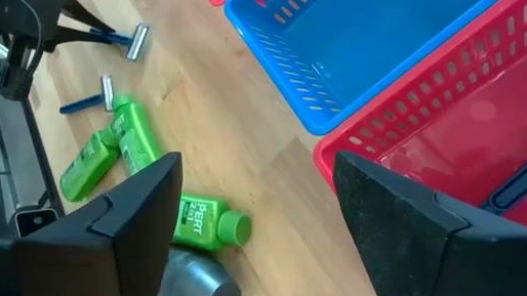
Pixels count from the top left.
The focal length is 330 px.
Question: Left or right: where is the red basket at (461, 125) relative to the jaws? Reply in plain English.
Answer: The red basket at (461, 125) lies to the gripper's right.

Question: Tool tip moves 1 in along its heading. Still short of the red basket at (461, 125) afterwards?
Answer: yep

